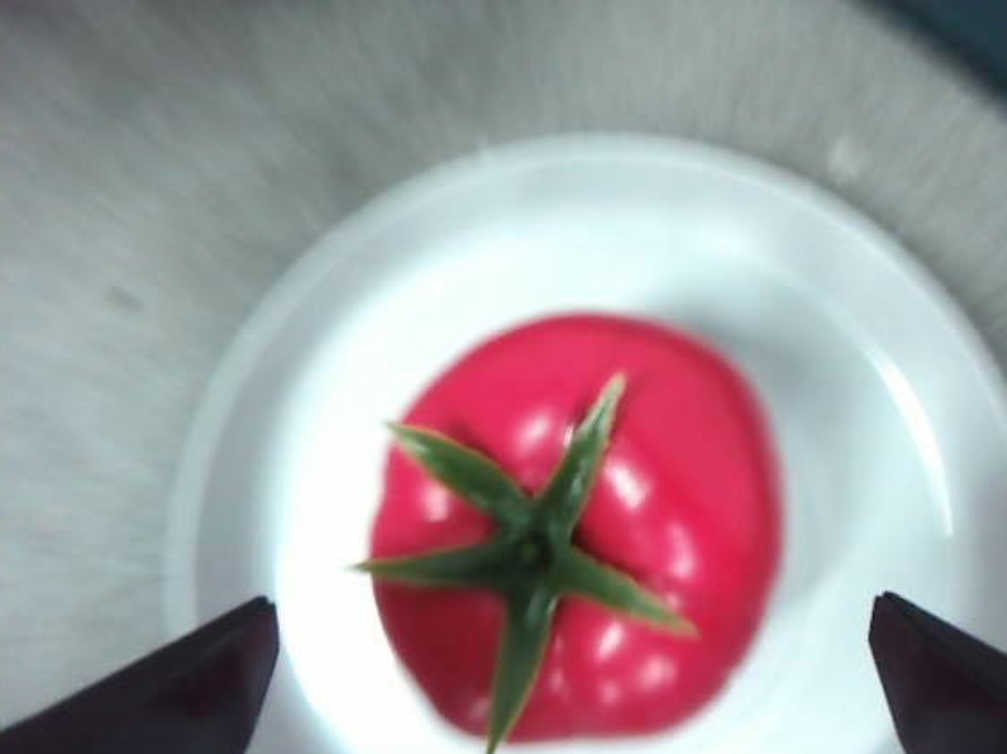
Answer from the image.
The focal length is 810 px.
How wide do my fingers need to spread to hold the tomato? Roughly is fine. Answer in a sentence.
That'd be about 7 centimeters.
